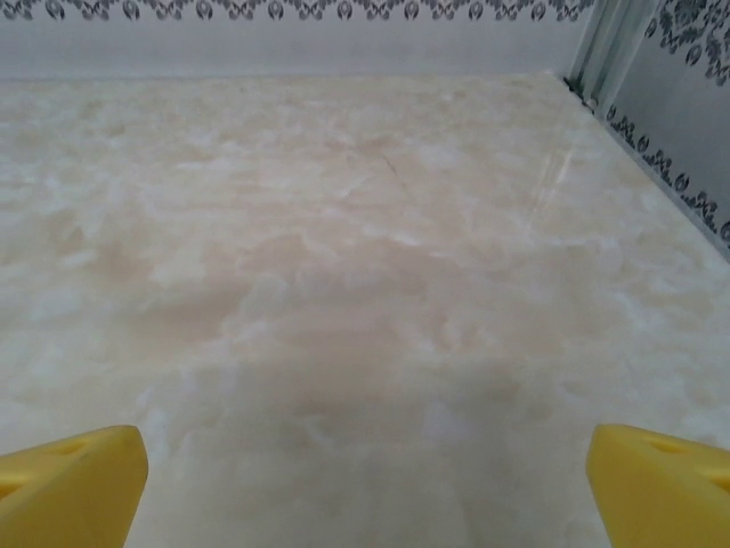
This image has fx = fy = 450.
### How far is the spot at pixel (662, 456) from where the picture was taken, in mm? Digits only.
75

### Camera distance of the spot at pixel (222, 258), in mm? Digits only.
239

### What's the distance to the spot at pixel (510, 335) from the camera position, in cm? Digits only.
21.3

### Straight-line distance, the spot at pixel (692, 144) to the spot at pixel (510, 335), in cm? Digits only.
27.3

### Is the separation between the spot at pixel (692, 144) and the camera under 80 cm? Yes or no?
Yes.

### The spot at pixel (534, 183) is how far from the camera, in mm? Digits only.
297

